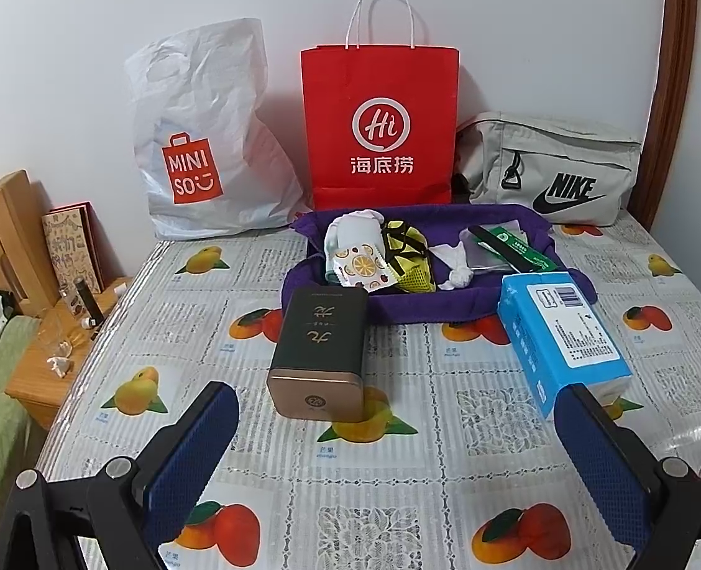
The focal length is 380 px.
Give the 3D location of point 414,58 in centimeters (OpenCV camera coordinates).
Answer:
(8.1, -31.8, 46.3)

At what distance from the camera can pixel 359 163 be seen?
0.57 m

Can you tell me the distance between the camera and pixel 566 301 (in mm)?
356

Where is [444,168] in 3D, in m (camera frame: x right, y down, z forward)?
(0.144, -0.183, 0.563)

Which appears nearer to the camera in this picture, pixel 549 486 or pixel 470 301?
pixel 549 486

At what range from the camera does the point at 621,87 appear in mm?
556

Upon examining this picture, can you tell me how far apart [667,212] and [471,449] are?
0.74 metres

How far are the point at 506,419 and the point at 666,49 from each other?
0.80 m

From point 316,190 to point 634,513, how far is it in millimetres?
602

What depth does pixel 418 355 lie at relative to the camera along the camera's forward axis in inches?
15.44

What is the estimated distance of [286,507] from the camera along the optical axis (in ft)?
0.88

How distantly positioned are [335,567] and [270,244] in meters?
0.45

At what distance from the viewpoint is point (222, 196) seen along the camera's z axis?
519 millimetres

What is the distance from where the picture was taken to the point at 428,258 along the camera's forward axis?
49.4 centimetres

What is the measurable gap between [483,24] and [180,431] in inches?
27.84

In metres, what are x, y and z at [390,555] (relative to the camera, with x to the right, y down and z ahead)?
(0.024, 0.204, 0.234)

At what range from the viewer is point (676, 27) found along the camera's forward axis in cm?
41.5

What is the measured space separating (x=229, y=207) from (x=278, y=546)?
1.459 feet

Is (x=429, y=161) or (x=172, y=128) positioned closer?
(x=172, y=128)

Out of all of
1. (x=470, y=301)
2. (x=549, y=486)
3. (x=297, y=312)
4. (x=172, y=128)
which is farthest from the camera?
(x=172, y=128)

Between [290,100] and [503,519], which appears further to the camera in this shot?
[290,100]

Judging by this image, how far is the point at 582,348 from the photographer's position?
0.31 m

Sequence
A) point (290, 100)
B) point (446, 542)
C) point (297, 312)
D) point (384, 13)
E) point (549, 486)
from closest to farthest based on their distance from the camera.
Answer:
point (446, 542) → point (549, 486) → point (297, 312) → point (384, 13) → point (290, 100)
